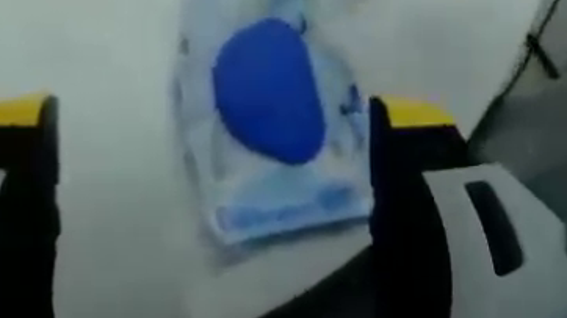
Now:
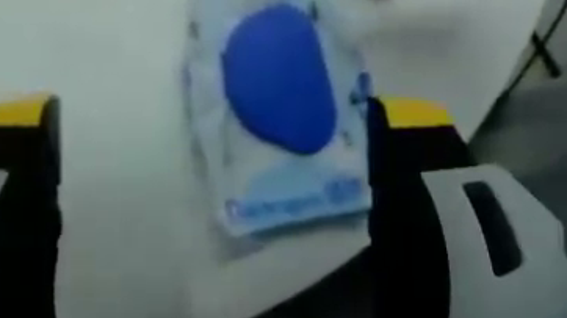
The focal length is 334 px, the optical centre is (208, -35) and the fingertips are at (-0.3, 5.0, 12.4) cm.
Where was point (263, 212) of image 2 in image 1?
[255, 220]
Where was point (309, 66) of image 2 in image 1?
[298, 78]
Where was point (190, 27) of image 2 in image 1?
[181, 43]
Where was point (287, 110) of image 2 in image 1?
[277, 121]
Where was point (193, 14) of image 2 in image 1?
[184, 30]
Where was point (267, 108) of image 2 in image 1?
[257, 120]
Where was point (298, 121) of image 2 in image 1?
[288, 132]
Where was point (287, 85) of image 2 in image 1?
[277, 97]
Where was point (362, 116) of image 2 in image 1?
[353, 125]
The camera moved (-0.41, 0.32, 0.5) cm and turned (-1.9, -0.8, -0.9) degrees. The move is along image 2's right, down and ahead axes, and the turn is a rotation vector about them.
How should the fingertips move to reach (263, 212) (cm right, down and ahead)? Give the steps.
Same point in image 1: (255, 220)
Lens distortion: too large to triangulate
Depth by eye: about 13.9 cm
Right of the camera: about 2.9 cm
Down from the camera: about 13.0 cm
From the fingertips = (right, down, depth) - fingertips = (2.9, 13.0, 13.9) - (-0.3, 5.0, 12.4) = (3.2, 8.0, 1.5) cm
If I closed now, would that point be between the fingertips? no
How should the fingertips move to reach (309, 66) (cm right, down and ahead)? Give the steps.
Same point in image 1: (298, 78)
Lens distortion: small
Without the rotation = (298, 78) rotated by (1.9, 0.8, 0.9) degrees = (300, 68)
Parallax in x = 300 - 309 = -9 px, too small to triangulate
Depth by eye: about 21.5 cm
Right of the camera: about 6.9 cm
Down from the camera: about 6.9 cm
From the fingertips = (right, down, depth) - fingertips = (6.9, 6.9, 21.5) - (-0.3, 5.0, 12.4) = (7.2, 1.9, 9.1) cm
If I closed now, would that point be between the fingertips? no
